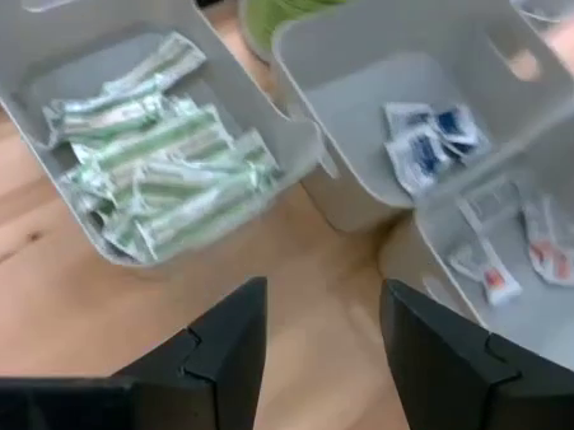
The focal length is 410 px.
Give the coordinates of the thin packet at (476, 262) relative to where the fingertips meet when the gripper is closed, in millimetres, camera axes x right, y down, z forward.
(133, 4, 203)

